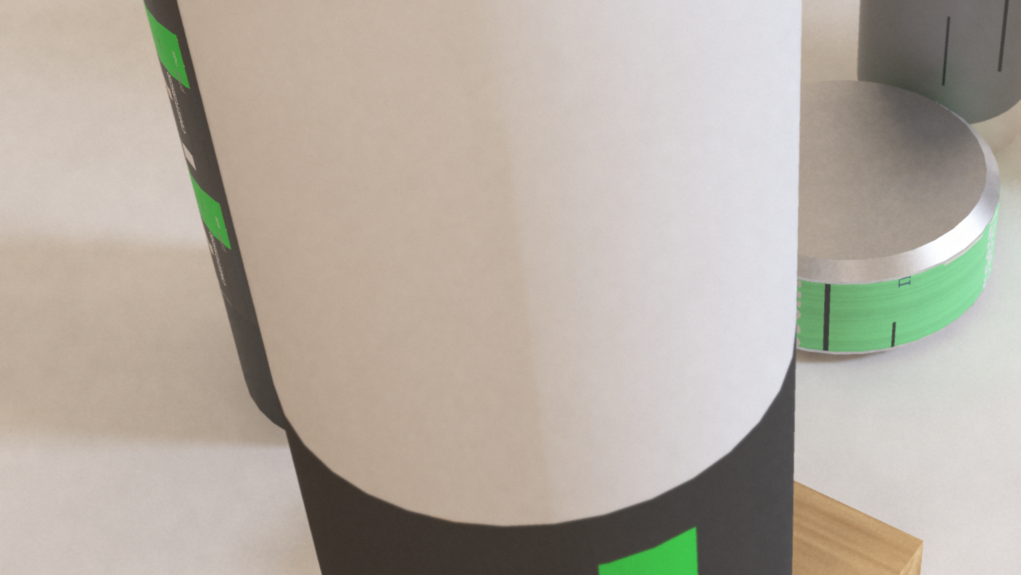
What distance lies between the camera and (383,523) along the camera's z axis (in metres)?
0.30

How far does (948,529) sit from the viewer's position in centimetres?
47.6

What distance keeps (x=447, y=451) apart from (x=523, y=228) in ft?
0.15

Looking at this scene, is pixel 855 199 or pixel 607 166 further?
pixel 855 199

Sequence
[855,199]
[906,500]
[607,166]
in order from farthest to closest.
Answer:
1. [855,199]
2. [906,500]
3. [607,166]

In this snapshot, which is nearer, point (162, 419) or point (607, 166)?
point (607, 166)

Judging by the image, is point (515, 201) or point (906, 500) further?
point (906, 500)

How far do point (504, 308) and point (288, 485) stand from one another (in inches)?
10.24

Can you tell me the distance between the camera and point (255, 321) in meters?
0.49

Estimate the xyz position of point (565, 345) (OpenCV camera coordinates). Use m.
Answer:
(0.008, 0.008, 0.263)

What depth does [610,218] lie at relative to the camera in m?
0.25

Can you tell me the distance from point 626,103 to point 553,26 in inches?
0.54

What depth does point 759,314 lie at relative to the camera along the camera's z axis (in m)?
0.28

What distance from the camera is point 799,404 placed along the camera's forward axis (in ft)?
1.68

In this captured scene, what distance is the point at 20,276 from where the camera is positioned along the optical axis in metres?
0.58

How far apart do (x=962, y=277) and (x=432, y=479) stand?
10.40 inches

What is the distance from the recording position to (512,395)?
0.884 ft

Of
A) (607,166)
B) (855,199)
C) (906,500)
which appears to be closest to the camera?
(607,166)

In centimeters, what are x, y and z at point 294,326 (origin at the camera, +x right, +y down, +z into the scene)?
(-3.2, 0.6, 28.0)

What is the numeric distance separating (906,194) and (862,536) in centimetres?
11.7

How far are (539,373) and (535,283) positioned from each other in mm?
17

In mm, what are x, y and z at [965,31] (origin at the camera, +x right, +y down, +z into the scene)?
(129, -73, 542)

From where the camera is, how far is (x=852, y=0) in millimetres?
641
